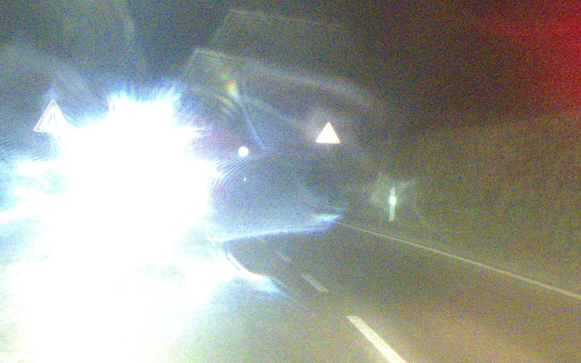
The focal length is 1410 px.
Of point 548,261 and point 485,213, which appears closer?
point 548,261

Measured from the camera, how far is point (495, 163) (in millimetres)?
29377

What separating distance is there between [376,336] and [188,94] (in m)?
19.2

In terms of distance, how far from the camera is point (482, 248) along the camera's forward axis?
85.5ft

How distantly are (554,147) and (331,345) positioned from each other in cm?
1335

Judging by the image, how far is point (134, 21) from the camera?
104 ft

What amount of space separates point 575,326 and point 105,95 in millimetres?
18885

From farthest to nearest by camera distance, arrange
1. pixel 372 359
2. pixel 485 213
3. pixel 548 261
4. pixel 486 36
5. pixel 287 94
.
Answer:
pixel 287 94 > pixel 486 36 > pixel 485 213 > pixel 548 261 > pixel 372 359

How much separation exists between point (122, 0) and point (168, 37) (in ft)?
4.31

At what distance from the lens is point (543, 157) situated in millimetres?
25866

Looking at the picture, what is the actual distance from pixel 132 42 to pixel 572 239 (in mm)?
12871

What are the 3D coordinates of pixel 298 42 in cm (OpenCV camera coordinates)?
(30, -491, 5029)

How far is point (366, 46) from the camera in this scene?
1977 inches

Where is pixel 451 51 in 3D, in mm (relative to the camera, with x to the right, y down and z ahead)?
(5524, -4465, 48522)

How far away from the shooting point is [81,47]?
104 feet

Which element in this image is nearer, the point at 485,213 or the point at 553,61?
the point at 485,213

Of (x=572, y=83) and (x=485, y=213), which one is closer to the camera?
(x=485, y=213)

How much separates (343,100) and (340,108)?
288mm

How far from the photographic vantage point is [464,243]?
27.4 m

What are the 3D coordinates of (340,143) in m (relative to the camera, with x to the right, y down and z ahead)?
(1.78, -1.35, 50.43)

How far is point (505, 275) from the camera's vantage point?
2117 centimetres

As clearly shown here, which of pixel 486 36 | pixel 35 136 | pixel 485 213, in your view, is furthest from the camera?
pixel 486 36

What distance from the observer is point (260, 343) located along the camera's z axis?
12727 millimetres
